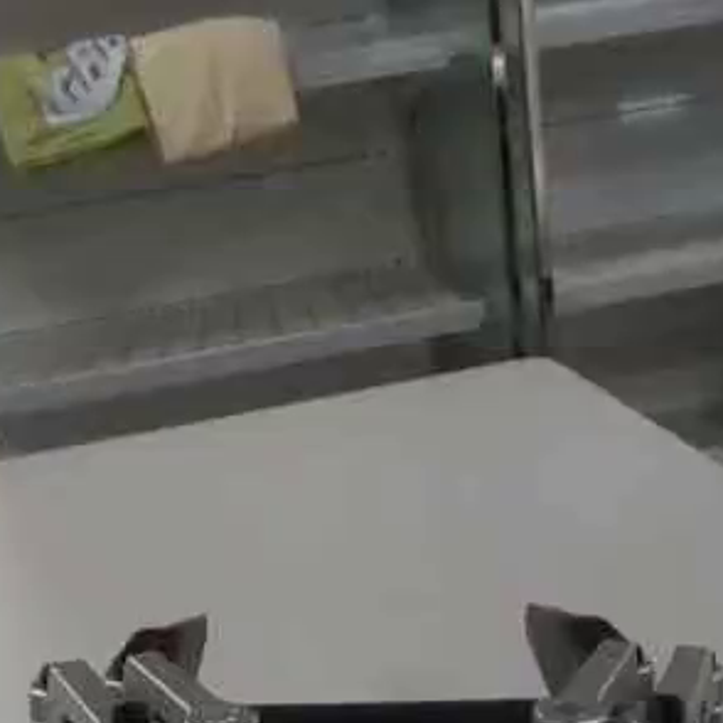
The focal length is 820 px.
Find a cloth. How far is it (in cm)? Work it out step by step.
Location: (212, 75)
Edges: (146, 103), (286, 67)
Size in the image = sqrt((286 - 146)**2 + (103 - 67)**2) = 145 px
Actual size ~ 18.9 cm
Distance = focal length * actual size / size in the image = 820 * 18.9 / 145 = 106.9 cm
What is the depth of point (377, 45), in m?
1.100
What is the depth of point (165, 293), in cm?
150.6
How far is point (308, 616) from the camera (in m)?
0.371
